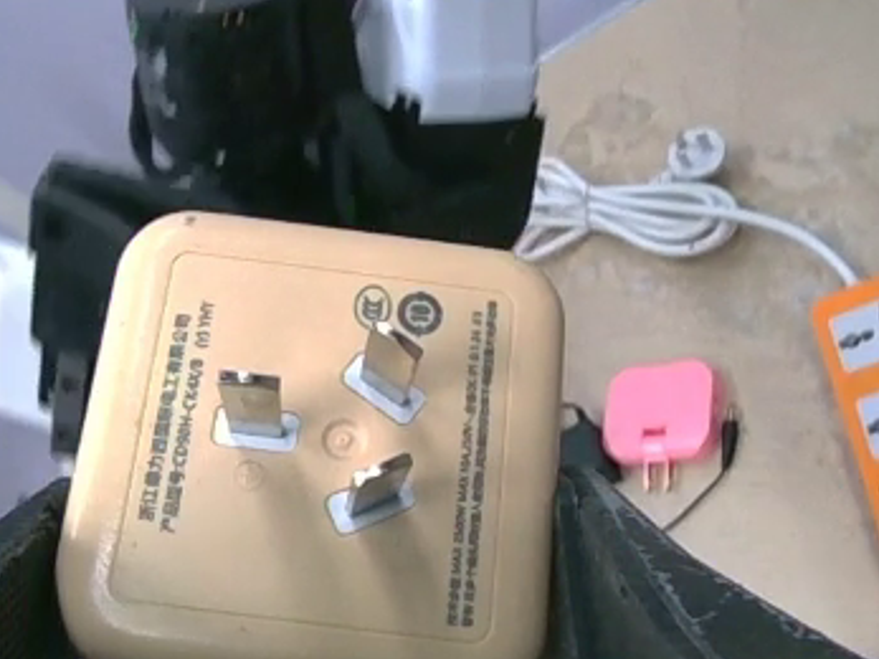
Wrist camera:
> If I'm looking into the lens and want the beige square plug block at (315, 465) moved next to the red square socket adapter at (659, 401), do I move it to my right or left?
left
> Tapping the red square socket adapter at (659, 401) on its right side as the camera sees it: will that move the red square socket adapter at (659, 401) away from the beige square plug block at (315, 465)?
no
